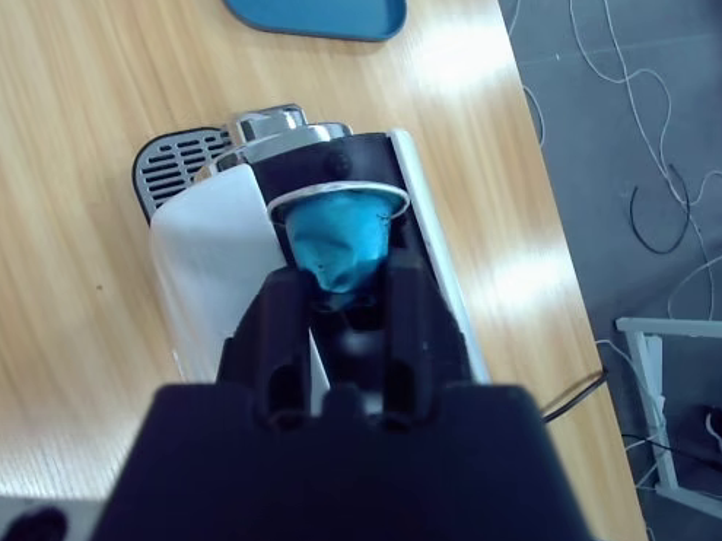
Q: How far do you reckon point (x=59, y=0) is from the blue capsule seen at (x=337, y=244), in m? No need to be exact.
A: 0.32
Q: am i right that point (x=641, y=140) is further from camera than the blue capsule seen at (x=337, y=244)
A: yes
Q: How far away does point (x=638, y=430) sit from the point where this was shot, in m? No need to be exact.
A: 1.73
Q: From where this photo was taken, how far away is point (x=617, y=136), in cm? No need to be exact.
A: 181
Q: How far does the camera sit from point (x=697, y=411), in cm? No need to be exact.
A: 196
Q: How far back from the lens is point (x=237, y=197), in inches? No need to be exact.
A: 5
